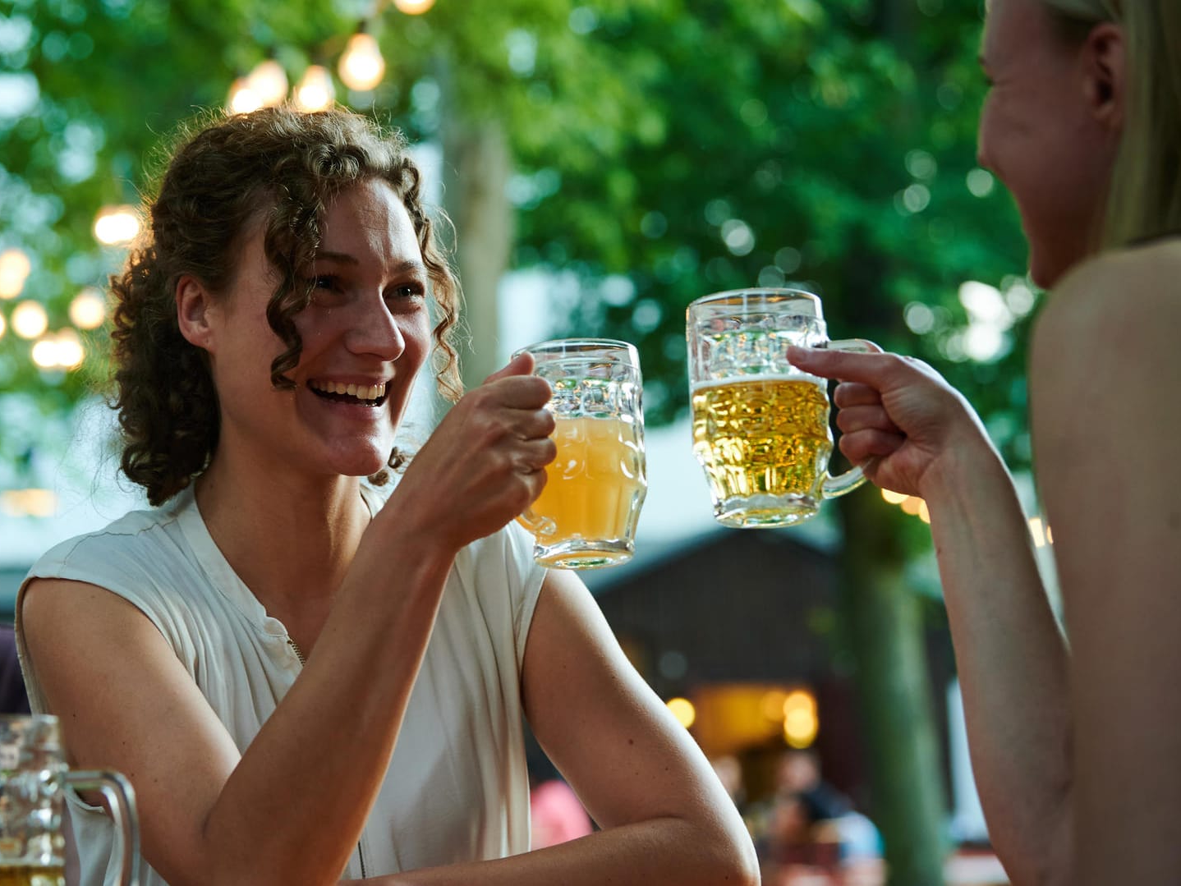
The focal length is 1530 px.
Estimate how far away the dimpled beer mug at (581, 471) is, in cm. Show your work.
Opposite edges: (586, 338), (581, 570)
True size ~ 25.9 cm
Size in pixels = sqrt((586 - 581)**2 + (570 - 338)**2) = 232 px
Distance = focal length * true size / size in pixels = 1530 * 25.9 / 232 = 170.8 cm
